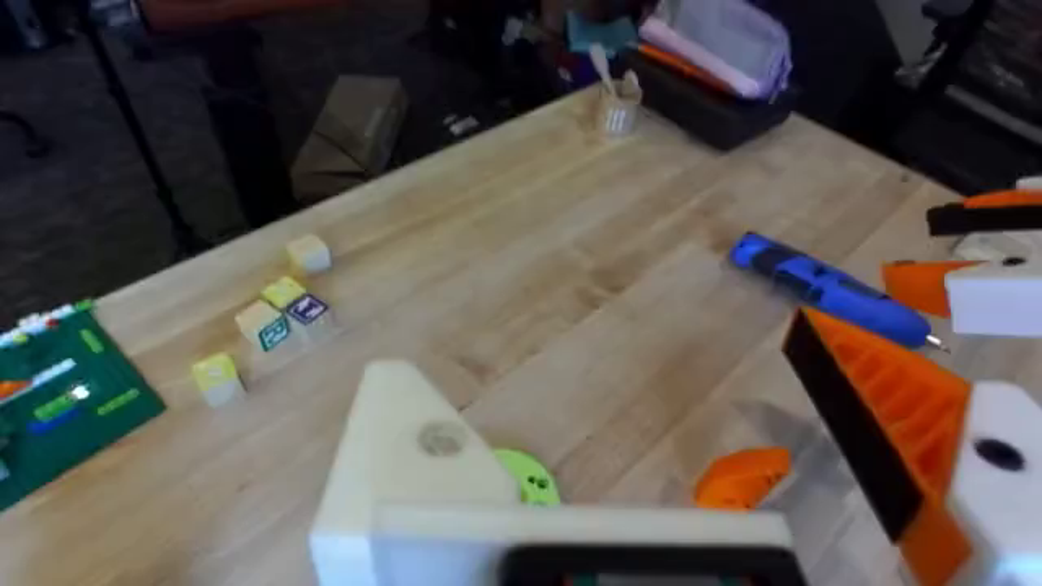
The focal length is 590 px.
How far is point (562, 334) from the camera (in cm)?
58.3
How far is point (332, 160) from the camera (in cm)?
175.3
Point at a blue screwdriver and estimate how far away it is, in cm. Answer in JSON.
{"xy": [823, 285], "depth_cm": 61.1}
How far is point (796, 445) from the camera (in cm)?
52.4
